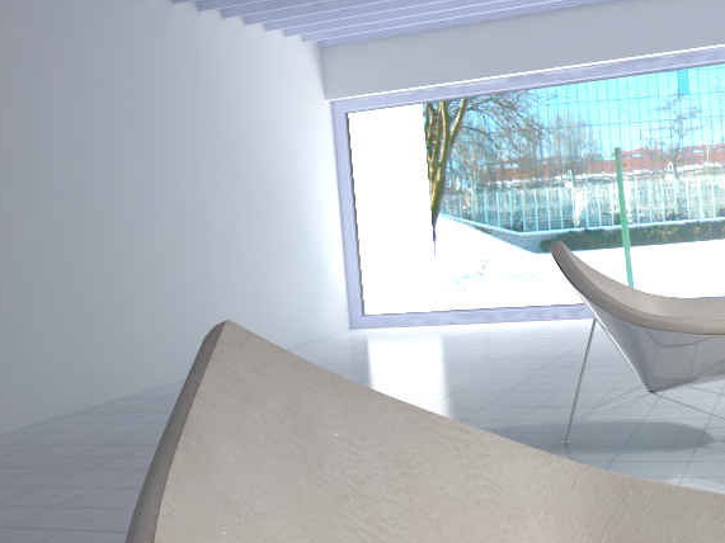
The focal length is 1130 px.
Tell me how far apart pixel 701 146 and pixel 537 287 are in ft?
6.44

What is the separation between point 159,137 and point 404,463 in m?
5.89

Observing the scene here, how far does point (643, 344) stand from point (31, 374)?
10.8 feet

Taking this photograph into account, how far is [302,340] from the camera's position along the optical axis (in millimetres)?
8939

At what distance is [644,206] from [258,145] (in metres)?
3.98

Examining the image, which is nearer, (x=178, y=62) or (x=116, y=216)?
(x=116, y=216)

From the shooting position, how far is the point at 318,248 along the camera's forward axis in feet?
30.7

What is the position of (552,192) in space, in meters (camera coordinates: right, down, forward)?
(1.80, -0.75, 10.82)

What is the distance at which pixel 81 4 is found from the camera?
6.40m

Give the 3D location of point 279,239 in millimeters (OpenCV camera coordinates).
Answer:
(-638, -250, 8668)

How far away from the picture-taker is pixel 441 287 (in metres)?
11.3

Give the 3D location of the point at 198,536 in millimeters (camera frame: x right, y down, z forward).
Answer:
(-171, 277, 1172)

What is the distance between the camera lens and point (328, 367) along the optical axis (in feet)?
23.7

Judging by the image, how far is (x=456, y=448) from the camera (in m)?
1.53

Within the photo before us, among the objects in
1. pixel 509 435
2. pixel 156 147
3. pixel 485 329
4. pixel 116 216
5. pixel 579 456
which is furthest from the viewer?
pixel 485 329

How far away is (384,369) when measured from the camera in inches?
271

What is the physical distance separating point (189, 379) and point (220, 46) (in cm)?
687

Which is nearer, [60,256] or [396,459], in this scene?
[396,459]

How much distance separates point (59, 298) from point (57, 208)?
0.49 metres

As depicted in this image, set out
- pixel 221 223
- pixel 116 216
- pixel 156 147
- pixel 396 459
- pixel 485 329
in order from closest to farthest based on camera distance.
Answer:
pixel 396 459 → pixel 116 216 → pixel 156 147 → pixel 221 223 → pixel 485 329

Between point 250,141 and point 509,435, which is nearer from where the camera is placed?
point 509,435

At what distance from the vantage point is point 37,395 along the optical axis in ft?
19.1

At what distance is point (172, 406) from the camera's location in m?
6.00
